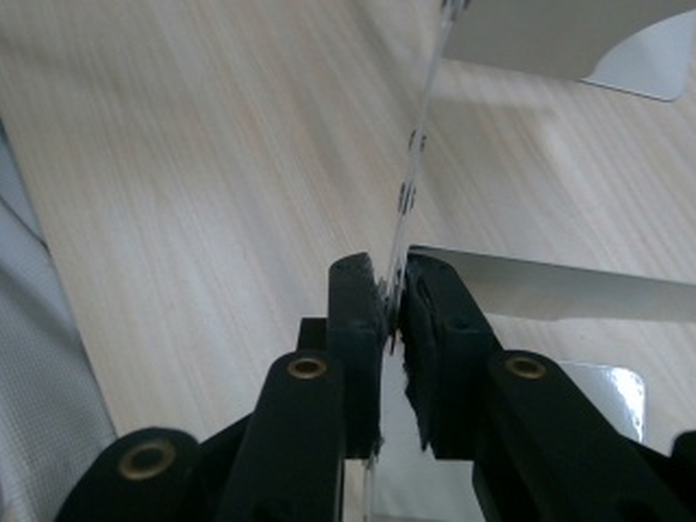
Question: If I drew a straight line from pixel (547, 381) to the flat fin located at (590, 288), how long would it be (millimeters)?
Answer: 207

Question: From this vantage point, how far off is pixel (205, 455) (millimeters)?
Answer: 61

Question: the depth at pixel (207, 29) (millimeters)?
Answer: 279

Question: Under 100 mm from the camera, pixel (544, 303)? Return a boolean.
Answer: false

Question: How far is pixel (547, 381) from me, looking through this camera (millimeters)?
Answer: 69

Question: the depth at the flat fin located at (590, 288) (millimeters)?
Answer: 250

Question: I'd like to know the distance between pixel (207, 29) and pixel (427, 159). I need it in millimeters.
Answer: 152

Question: What's the range from the camera to pixel (390, 140) (millimeters)?
Answer: 267

